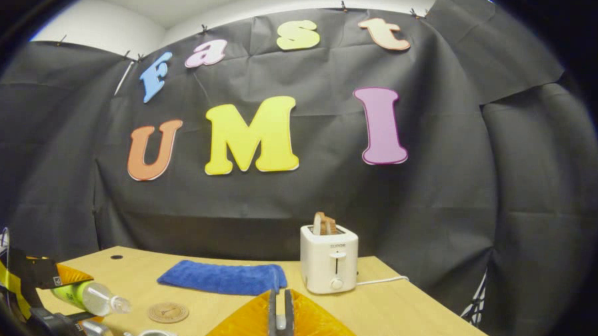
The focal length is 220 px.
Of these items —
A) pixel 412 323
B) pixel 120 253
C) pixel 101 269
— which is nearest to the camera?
pixel 412 323

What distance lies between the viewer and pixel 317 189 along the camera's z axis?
0.697 m

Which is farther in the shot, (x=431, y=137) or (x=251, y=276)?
(x=431, y=137)

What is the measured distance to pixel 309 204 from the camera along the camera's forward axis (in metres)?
0.697

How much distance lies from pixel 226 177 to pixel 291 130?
0.292 metres

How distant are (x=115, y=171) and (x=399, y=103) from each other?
1.233m

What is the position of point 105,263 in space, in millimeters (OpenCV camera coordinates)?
(-718, 354, 496)

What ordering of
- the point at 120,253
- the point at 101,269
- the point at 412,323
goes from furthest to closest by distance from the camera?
the point at 120,253 → the point at 101,269 → the point at 412,323

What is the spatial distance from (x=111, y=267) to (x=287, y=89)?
0.974m

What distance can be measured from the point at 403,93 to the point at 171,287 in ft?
3.274

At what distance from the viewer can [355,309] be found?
0.353 meters

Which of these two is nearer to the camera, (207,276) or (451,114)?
(207,276)

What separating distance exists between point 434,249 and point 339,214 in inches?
14.35

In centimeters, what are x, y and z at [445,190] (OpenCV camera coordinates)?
(48.7, 5.3, 61.1)

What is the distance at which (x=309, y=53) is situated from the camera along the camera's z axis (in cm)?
79.2

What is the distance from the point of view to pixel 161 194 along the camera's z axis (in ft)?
2.476

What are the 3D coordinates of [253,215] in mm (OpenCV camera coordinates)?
(-151, 175, 710)

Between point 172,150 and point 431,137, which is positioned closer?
point 431,137

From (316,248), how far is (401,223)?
1.191 ft

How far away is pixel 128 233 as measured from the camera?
760mm

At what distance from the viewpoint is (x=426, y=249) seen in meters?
0.604

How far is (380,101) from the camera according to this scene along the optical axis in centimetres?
69.8

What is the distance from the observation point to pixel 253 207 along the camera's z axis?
715mm
